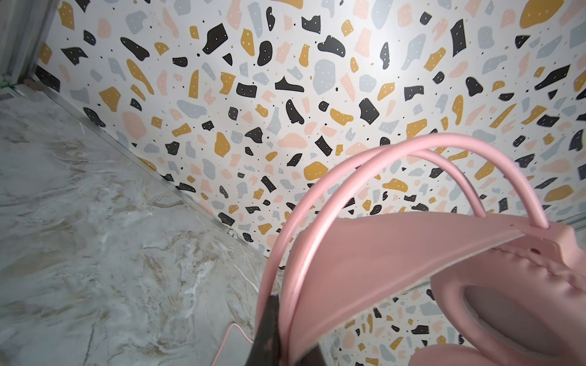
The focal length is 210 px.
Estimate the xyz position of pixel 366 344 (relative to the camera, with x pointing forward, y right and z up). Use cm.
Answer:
(81.4, 30.5, -56.1)

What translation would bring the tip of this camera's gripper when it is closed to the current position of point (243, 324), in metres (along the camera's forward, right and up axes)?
(0.444, -0.118, -0.270)

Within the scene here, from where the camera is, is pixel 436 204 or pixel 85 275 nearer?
pixel 85 275

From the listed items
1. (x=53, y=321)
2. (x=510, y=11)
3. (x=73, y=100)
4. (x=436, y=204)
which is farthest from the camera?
(x=436, y=204)

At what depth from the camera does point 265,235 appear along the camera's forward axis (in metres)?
0.712

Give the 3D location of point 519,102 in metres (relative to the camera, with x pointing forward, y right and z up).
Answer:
(0.461, 0.515, 0.190)

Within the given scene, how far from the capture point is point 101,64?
1.392 ft

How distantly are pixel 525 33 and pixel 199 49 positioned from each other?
0.626 metres

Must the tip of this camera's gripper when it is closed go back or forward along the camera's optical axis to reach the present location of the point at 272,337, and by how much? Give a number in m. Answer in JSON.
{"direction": "back", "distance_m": 0.024}

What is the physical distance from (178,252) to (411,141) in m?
0.536

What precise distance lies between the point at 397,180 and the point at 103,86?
0.743 metres

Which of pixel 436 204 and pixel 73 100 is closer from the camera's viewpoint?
pixel 73 100

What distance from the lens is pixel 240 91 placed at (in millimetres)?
453

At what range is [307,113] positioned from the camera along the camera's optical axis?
0.479 metres

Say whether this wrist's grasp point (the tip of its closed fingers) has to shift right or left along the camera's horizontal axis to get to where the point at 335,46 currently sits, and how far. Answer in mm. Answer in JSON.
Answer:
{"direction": "right", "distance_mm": 91}

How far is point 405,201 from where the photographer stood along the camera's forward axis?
0.619 meters

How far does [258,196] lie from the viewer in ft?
2.020

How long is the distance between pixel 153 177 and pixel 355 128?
526 mm

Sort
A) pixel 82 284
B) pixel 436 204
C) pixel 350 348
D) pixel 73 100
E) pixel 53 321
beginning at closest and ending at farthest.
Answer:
pixel 53 321
pixel 82 284
pixel 73 100
pixel 436 204
pixel 350 348

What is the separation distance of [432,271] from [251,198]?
1.890ft

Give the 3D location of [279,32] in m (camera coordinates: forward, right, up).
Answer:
(0.392, -0.019, 0.287)

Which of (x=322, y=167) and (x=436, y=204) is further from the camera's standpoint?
(x=436, y=204)

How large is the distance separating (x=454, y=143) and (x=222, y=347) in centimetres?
55.9

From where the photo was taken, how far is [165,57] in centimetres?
41.7

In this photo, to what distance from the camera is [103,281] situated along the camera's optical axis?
35.8 centimetres

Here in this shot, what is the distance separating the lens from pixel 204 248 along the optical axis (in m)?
0.552

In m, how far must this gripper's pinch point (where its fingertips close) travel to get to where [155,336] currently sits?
0.424
